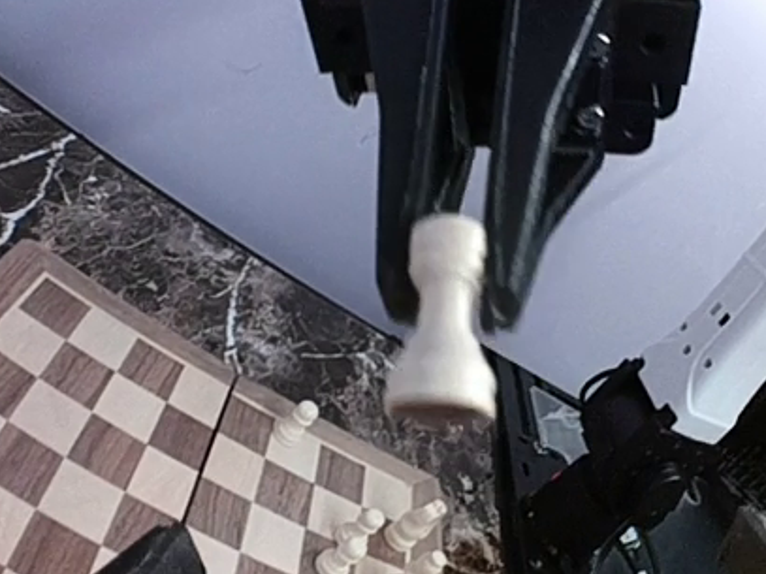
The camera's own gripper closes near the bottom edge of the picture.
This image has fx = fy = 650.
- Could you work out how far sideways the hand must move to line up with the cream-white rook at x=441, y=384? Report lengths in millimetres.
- Left 4 mm.
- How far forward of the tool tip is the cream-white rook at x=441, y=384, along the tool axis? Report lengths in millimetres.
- 8 mm.
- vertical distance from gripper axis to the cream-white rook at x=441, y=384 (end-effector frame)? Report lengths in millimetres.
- Up 32 mm.
